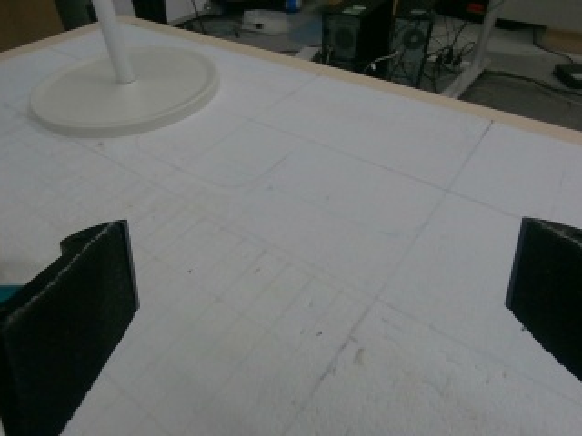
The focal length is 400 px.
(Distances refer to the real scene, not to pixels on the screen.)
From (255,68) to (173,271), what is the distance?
33.1 cm

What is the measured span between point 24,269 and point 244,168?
0.589 feet

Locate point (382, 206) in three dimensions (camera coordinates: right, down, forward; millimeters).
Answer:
(70, -9, 303)

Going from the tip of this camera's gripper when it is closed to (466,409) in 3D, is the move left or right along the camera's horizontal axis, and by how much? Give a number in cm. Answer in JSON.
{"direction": "right", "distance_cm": 8.0}

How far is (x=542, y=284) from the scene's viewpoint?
0.083 metres

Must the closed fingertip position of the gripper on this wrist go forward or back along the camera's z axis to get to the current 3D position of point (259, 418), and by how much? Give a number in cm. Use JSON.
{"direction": "forward", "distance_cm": 7.8}

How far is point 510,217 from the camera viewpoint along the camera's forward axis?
29.4 cm

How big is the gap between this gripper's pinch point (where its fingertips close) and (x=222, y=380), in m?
0.128

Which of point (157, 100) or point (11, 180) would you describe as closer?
point (11, 180)

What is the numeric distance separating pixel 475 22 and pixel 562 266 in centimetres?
281.1

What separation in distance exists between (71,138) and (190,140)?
118mm

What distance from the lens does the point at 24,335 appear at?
0.056m

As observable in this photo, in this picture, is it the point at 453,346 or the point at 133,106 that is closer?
the point at 453,346

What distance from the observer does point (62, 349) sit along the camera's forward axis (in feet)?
0.211

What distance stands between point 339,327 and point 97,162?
0.261 m

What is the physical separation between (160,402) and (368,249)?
0.515 ft

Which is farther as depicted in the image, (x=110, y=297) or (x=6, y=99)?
(x=6, y=99)

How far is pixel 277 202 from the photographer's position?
1.008 ft

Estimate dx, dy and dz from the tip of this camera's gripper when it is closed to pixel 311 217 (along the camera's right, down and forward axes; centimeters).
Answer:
(1.0, -0.7, 18.3)

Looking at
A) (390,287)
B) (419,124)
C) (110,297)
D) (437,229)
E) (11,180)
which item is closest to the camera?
(110,297)

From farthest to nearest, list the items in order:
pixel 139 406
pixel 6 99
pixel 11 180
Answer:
1. pixel 6 99
2. pixel 11 180
3. pixel 139 406

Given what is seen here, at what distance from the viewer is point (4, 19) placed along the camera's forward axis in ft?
4.548

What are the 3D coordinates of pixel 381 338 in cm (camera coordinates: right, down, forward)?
(5.0, 6.7, 22.2)

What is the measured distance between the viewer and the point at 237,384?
8.00 inches

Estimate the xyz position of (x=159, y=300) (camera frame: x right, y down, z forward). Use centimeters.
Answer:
(-8.1, 5.1, 24.1)

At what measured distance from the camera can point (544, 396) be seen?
0.199 m

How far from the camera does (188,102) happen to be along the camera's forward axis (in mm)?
408
